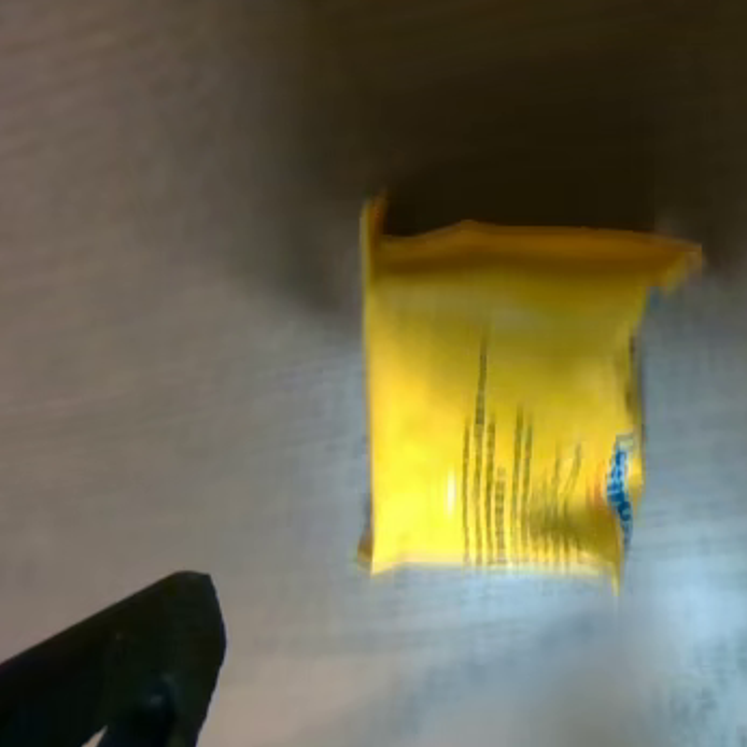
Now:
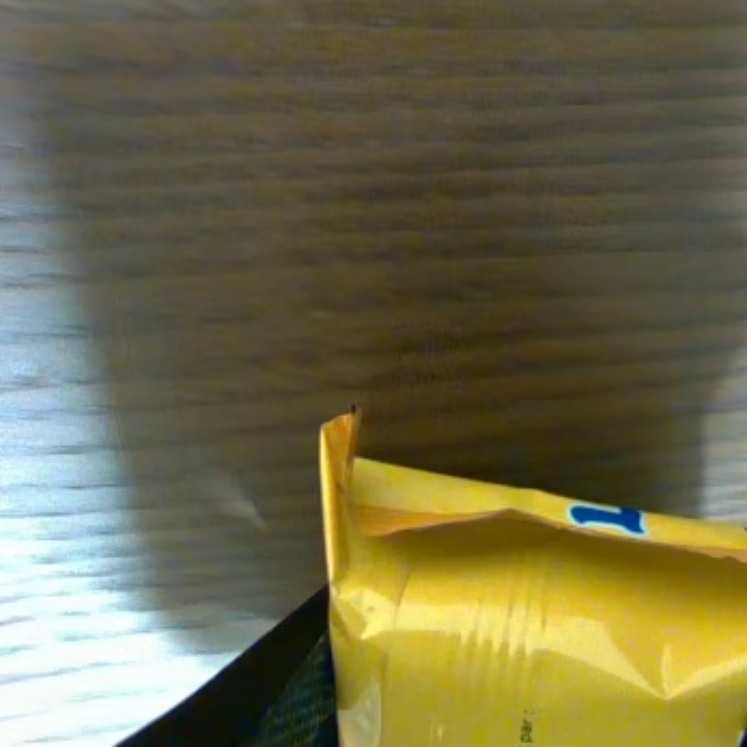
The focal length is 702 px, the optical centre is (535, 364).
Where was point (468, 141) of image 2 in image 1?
[651, 28]
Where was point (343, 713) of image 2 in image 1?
moved
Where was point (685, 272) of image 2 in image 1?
out of view
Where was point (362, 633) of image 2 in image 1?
moved
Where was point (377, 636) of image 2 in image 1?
moved
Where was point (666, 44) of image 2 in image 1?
out of view
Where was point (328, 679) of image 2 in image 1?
on the gripper
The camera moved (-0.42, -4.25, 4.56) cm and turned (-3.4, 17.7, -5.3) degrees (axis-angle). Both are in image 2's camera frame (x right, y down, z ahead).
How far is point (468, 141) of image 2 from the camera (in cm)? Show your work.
In image 1: (651, 28)
Lens distortion: small
Corrected for the turn = (651, 28) rotated by (3.4, -17.7, 5.3) degrees = (466, -19)
Shift in y = -19 - 141 = -160 px
Pixels from centre = -19 - 364 = -383 px
Depth = (focal length · move down - pixels from centre · move ahead) / shift = (702 · (-4.25) - (-383) · 4.56) / (-160) = (-2983.5 - (-1746.48)) / (-160) = -1237.02 / (-160) = 7.7 cm
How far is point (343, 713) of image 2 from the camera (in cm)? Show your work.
In image 1: it moved, so can't triangulate
Depth by eye ≈ 7.0 cm
